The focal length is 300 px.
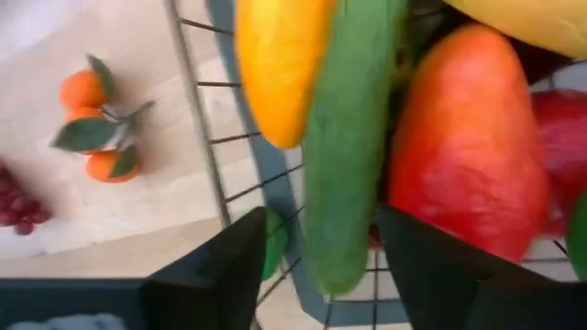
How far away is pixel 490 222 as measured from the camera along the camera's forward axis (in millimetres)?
106

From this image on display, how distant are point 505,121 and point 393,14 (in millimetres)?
57

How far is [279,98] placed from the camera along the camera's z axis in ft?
0.466

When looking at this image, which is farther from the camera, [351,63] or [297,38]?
[297,38]

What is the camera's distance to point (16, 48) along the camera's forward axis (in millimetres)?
337

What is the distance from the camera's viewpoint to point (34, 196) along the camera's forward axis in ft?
1.240

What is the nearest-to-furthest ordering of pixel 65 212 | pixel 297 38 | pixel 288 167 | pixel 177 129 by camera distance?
pixel 297 38, pixel 288 167, pixel 177 129, pixel 65 212

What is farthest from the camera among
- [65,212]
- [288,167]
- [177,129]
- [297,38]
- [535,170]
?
[65,212]

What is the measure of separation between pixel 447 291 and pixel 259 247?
5.1cm

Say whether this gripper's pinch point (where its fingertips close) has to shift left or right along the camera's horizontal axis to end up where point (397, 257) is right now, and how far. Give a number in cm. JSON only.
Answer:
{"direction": "right", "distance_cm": 2.1}

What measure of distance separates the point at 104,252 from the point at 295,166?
27.4 centimetres

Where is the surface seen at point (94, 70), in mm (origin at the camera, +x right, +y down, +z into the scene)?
(-183, -89, 269)

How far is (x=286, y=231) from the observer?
0.894 ft

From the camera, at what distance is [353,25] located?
0.109 m

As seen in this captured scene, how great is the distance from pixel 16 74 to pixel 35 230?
20.0 cm

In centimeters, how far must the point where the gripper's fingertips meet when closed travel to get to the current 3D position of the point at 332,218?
2.3

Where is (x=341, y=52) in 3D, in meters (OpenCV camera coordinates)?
(0.018, -0.043, 0.112)

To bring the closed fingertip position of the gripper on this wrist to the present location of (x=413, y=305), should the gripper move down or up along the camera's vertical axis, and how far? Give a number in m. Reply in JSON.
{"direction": "down", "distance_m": 0.020}

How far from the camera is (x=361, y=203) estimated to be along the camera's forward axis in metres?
0.130

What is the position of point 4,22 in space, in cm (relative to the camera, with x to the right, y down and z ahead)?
(-33.0, -16.4, 33.5)

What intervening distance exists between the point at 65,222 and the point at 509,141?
0.458 meters

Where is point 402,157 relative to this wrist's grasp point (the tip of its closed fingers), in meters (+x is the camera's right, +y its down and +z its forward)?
(0.036, -0.023, 0.018)

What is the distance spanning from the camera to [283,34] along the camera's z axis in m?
0.131

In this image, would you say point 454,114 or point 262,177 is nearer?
point 454,114

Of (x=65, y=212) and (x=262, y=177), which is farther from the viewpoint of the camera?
(x=65, y=212)

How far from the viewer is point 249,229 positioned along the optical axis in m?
0.083

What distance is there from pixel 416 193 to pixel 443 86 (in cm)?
4.5
